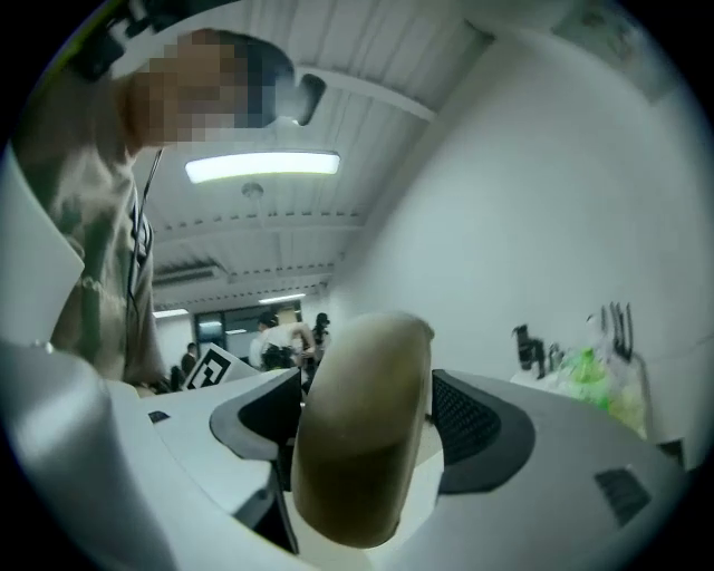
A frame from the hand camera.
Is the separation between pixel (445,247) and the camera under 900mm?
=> No
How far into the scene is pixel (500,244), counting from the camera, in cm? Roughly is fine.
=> 87
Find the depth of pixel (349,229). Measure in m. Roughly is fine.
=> 2.47
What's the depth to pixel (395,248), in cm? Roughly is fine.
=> 189
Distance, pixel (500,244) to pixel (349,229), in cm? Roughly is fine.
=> 202
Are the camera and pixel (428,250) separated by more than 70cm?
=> Yes
